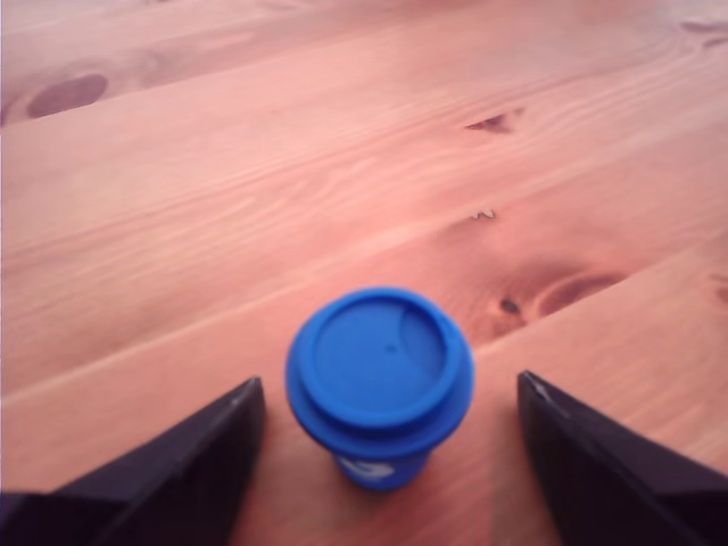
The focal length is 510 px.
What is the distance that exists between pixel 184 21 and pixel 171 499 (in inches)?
10.81

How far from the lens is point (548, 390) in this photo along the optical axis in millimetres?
115

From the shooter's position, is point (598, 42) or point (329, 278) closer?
point (329, 278)

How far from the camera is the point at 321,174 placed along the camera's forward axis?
0.197 meters

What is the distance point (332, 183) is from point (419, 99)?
0.067 m

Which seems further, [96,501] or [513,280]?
[513,280]

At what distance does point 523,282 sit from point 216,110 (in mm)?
152

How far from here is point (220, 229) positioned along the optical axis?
0.179 meters

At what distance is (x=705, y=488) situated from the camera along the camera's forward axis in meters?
0.074

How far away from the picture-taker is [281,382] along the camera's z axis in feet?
0.461

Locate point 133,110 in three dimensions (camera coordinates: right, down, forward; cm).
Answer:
(-10.3, -7.4, 22.7)

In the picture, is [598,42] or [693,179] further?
[598,42]

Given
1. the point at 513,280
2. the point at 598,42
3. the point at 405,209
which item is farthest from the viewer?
the point at 598,42

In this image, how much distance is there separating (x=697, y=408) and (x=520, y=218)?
0.078 meters

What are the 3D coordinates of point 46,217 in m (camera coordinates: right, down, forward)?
(-0.115, -0.021, 0.184)

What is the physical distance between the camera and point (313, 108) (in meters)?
0.226

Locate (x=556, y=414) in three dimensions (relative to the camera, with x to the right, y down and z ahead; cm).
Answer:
(3.8, 2.7, 10.3)

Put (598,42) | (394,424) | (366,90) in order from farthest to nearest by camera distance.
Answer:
(598,42) > (366,90) > (394,424)

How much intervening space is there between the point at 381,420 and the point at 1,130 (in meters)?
0.225

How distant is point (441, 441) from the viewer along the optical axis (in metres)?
0.092

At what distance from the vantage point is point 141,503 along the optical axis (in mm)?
76

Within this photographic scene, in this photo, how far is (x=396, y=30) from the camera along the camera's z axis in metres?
0.272

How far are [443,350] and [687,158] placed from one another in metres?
0.159
